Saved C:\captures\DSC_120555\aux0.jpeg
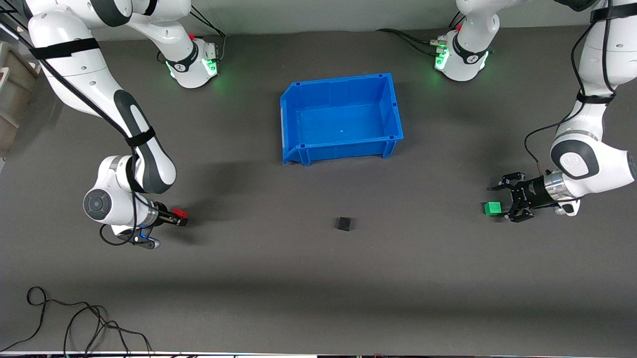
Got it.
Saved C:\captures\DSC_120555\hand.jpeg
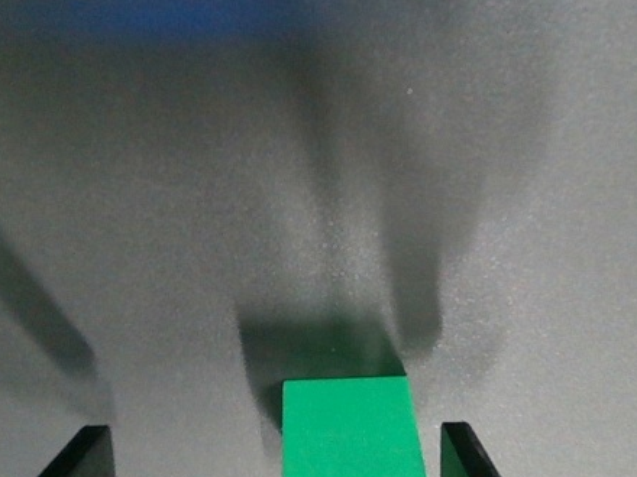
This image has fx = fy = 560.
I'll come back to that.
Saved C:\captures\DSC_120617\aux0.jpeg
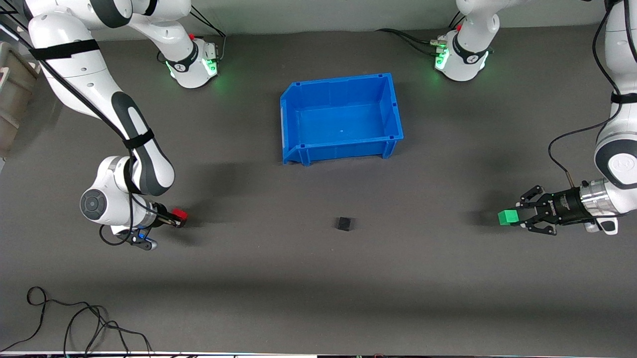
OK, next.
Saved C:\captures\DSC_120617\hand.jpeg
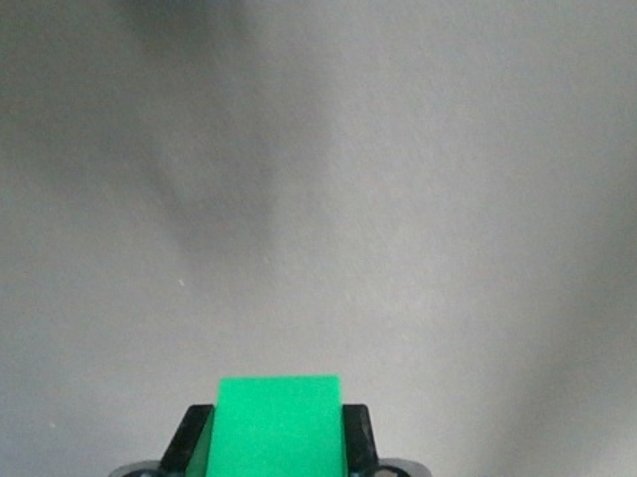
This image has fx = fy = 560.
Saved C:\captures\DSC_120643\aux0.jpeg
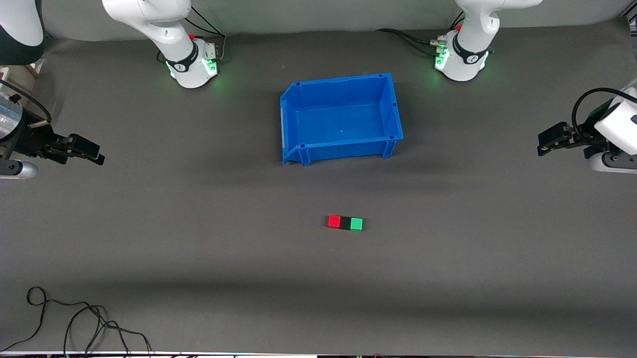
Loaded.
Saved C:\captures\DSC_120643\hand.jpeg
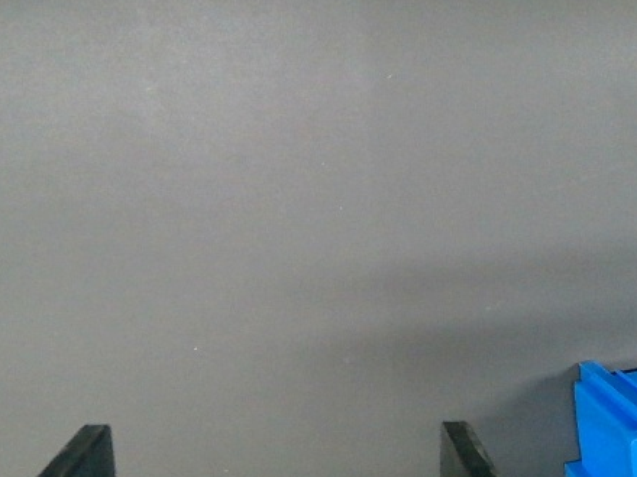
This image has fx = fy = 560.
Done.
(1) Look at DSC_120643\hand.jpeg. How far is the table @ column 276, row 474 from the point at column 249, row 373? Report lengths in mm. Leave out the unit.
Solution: 123
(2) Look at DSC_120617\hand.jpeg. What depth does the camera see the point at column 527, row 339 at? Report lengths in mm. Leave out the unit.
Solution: 344
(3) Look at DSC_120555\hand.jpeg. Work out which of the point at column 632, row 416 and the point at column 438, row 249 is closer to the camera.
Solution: point at column 438, row 249
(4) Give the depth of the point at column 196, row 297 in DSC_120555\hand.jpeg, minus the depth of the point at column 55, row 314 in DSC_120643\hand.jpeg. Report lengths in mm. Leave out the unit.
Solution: -447
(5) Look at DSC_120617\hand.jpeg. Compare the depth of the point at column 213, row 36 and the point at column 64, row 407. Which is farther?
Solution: point at column 64, row 407
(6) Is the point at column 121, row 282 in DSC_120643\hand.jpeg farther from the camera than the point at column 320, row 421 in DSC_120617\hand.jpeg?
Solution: yes
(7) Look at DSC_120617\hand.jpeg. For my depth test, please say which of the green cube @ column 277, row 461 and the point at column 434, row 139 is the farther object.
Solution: point at column 434, row 139
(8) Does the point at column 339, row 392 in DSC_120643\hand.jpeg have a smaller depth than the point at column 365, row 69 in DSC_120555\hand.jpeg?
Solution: no
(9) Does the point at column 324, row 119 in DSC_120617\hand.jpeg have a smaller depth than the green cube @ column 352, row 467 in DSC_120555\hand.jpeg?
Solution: no
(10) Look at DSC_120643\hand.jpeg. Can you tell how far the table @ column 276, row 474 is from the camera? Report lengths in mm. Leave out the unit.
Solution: 616
